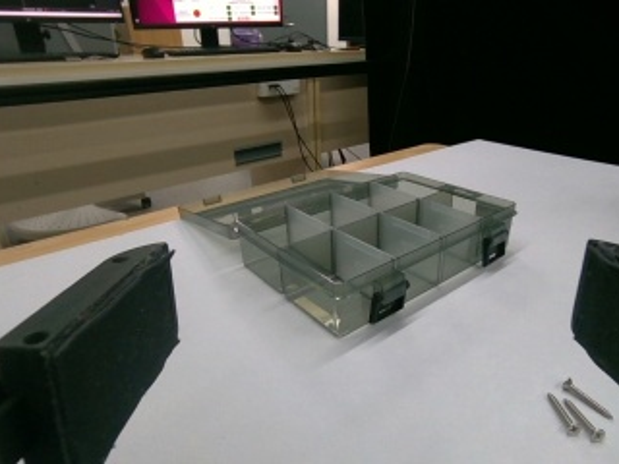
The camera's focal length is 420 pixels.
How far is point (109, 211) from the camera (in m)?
1.689
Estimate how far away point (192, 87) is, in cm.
106.9
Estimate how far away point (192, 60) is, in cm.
129.1
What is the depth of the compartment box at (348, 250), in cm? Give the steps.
True span ≈ 21.4 cm
Edges: (256, 272), (516, 211)
Apparent span = √((516 - 256)² + (272 - 211)²) = 267 px
Distance from the camera = focal length × true span / apparent span = 420 × 21.4 / 267 = 33.7 cm
